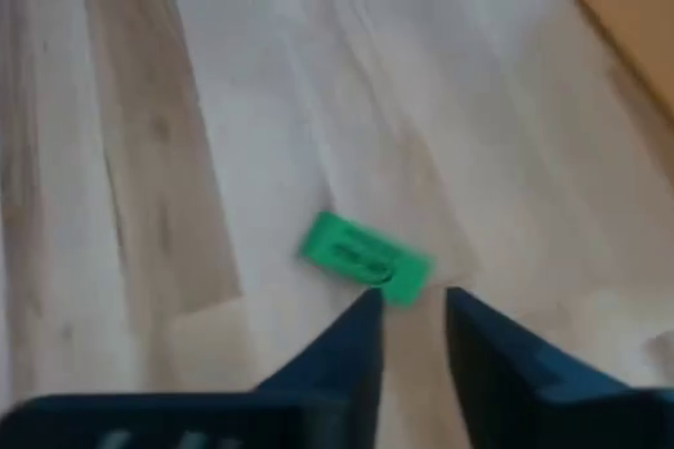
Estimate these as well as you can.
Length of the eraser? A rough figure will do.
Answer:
5 centimetres
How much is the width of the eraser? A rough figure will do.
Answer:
2 centimetres
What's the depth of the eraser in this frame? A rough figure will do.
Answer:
16 centimetres
